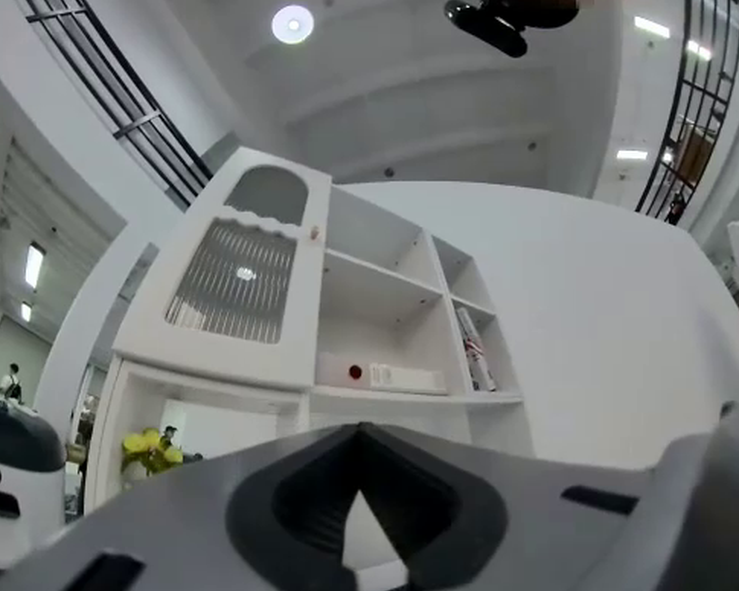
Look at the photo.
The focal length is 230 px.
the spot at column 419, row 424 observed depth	0.869m
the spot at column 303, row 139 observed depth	3.914m
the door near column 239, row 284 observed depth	0.364m
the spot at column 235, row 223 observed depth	0.428m
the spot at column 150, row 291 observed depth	0.269m
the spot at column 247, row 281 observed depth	0.376m
